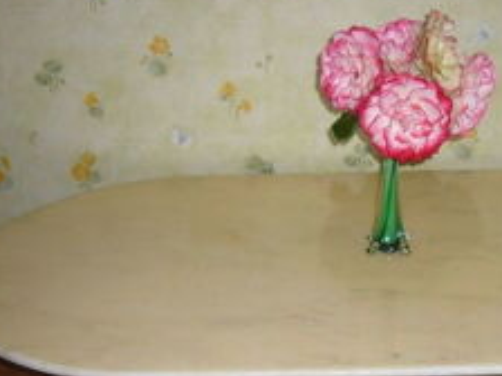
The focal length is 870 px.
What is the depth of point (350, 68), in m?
1.117
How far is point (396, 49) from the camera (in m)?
1.164
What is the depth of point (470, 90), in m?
1.167
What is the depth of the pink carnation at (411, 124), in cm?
114.3
